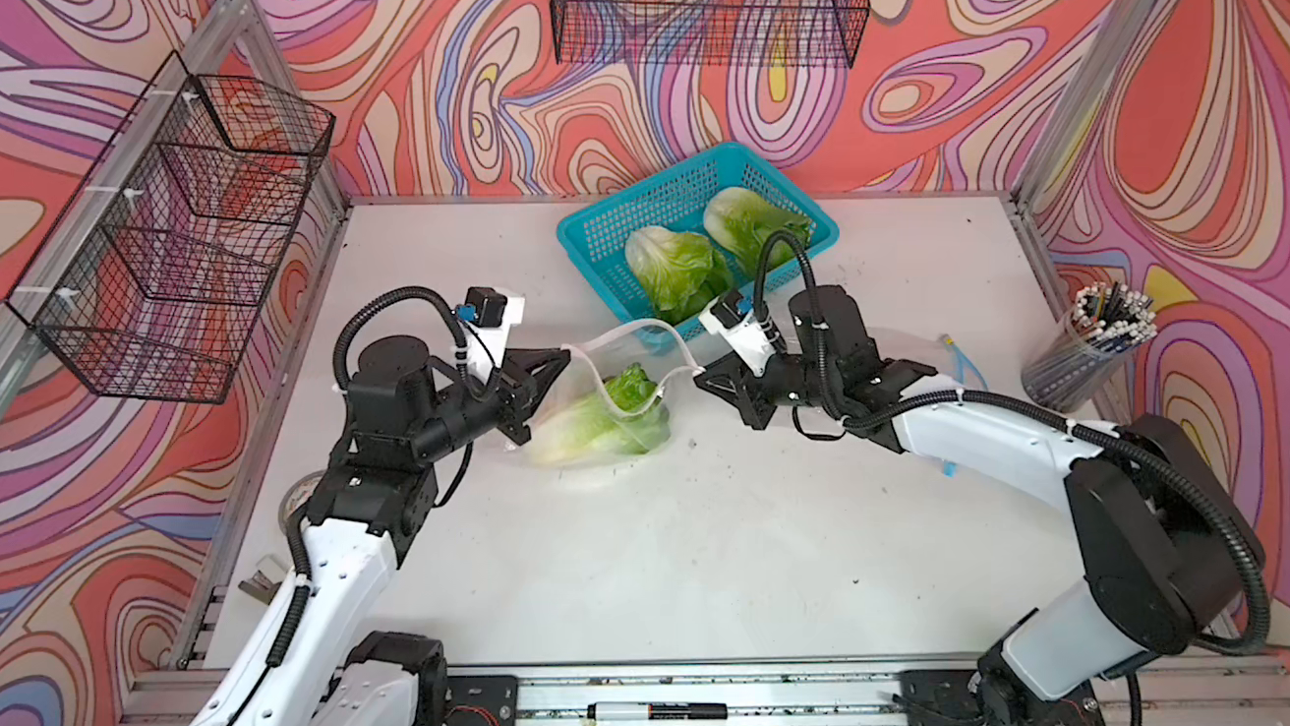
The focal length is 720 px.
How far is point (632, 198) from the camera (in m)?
1.10
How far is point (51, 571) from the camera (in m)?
0.67
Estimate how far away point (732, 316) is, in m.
0.76
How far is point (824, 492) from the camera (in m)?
0.91
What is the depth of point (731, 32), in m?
1.03
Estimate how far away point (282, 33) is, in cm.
101.6
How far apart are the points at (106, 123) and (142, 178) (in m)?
0.06
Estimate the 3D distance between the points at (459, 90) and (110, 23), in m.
0.45
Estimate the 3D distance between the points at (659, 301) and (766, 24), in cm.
42.3
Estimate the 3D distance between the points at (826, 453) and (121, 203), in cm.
84.0
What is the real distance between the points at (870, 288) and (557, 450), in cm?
55.7
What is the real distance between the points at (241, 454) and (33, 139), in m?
0.50
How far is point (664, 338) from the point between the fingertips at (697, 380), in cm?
6.3
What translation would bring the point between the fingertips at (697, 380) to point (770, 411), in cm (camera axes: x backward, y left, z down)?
6.6, -7.6, 2.4
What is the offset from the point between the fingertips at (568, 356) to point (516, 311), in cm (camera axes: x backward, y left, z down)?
8.6, 3.8, -5.2
